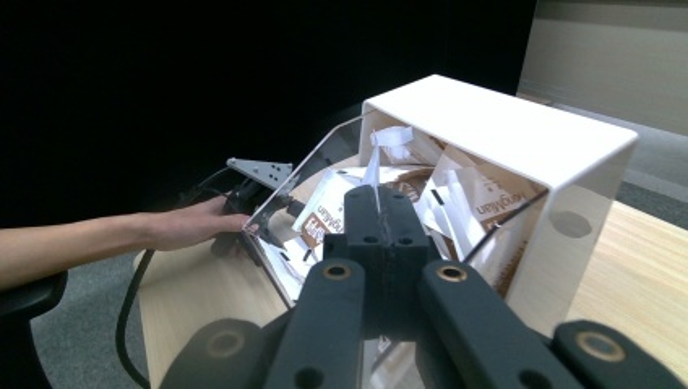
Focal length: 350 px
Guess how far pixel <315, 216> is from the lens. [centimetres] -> 23.7
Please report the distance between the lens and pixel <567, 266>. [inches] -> 7.7
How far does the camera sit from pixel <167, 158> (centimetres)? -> 70.8
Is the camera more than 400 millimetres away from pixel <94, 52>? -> yes
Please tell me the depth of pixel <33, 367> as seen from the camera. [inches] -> 17.2
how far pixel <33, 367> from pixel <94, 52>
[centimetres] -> 46.4
